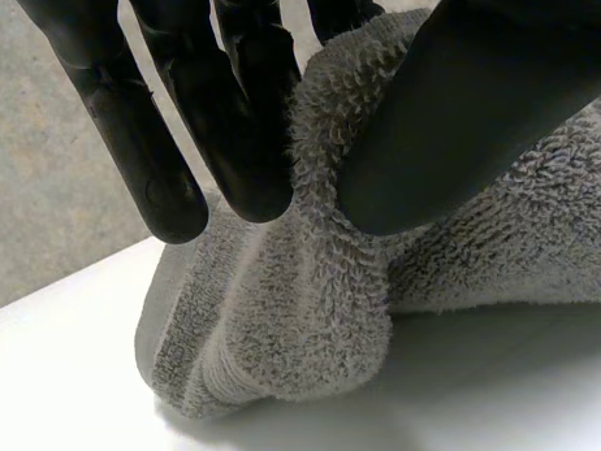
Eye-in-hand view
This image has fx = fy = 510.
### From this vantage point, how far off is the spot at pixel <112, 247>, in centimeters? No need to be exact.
68 cm

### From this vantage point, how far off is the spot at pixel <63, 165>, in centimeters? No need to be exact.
65 cm

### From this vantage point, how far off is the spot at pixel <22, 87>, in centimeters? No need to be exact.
62 cm

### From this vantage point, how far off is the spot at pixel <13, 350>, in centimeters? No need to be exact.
49 cm

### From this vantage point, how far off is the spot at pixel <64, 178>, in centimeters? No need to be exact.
65 cm

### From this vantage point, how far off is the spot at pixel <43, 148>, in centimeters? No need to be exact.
64 cm

